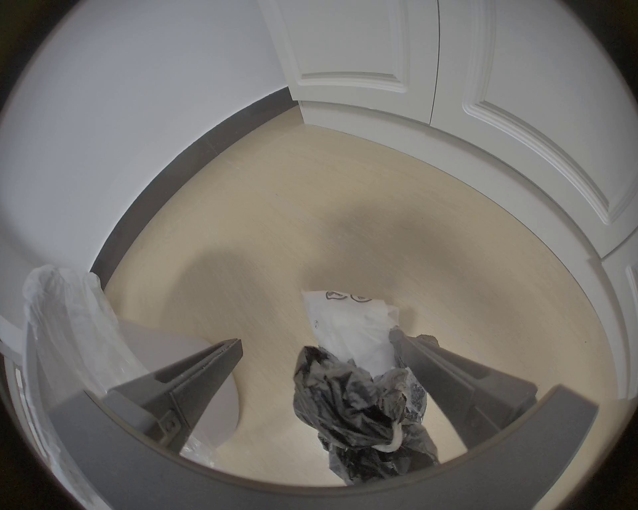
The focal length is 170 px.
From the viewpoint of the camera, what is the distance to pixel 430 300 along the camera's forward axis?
0.197 m

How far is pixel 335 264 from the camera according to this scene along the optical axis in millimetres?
247

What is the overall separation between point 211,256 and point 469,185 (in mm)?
527

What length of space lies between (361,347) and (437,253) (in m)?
0.183

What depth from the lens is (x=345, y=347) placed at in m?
0.131

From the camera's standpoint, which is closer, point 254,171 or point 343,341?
point 343,341

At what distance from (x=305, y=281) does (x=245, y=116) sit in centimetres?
65.0

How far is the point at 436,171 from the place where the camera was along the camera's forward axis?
0.935 feet

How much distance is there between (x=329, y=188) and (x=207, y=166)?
0.489 meters

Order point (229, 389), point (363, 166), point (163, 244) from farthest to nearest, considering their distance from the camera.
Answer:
point (163, 244), point (363, 166), point (229, 389)

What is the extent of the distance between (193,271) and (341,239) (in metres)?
0.298

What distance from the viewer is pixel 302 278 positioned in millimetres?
248

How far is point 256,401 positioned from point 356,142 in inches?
21.38

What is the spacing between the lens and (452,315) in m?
0.181

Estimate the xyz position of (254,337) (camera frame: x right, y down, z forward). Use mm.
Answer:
(-93, 117, 224)

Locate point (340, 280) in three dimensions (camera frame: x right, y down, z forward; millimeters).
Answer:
(30, 33, 235)

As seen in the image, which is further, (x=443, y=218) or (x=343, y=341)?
(x=443, y=218)

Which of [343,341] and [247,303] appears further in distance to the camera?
[247,303]

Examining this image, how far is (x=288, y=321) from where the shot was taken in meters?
0.225

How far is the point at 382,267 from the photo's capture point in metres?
0.231

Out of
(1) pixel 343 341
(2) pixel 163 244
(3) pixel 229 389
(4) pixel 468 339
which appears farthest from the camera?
(2) pixel 163 244

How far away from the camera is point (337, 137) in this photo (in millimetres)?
396

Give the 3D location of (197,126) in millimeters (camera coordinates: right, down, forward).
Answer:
(-403, -428, 405)
